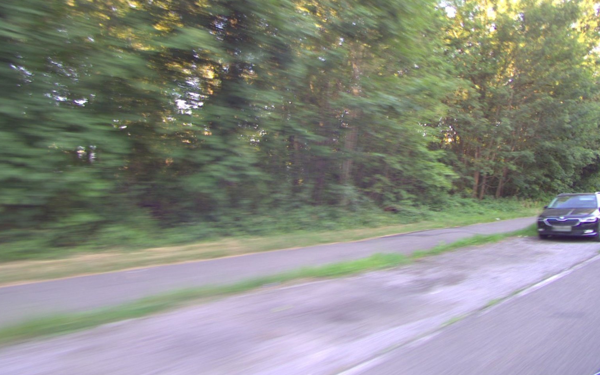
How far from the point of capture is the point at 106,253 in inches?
300

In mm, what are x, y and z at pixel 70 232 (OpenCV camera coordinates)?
(-4771, 897, 7987)

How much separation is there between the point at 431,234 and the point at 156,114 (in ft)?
27.8

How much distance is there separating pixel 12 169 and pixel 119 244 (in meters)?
2.36

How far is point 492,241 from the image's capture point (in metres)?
11.4

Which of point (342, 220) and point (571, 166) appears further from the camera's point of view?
point (571, 166)

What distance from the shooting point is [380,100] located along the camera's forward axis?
38.5 ft

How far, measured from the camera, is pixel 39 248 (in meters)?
7.22

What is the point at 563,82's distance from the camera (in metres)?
24.2

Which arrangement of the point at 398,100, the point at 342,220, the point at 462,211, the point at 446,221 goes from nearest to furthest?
the point at 398,100, the point at 342,220, the point at 446,221, the point at 462,211

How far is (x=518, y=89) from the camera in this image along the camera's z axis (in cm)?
2717

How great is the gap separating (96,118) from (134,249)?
2658 mm

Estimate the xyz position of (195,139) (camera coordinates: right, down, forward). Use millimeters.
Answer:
(-2538, -1111, 9379)

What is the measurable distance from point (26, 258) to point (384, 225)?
10.4 m

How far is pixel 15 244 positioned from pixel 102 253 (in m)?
1.47

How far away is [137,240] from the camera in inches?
331

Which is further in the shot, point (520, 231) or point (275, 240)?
point (520, 231)

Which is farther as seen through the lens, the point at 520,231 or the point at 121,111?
the point at 520,231

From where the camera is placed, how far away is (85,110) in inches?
312

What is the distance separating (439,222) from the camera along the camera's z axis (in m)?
15.0

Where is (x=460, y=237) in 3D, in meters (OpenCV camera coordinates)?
(4.46, 1.34, 11.00)

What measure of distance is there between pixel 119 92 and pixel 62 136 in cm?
213

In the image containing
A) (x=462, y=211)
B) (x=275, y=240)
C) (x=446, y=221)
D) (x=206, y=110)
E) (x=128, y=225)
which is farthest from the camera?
(x=462, y=211)
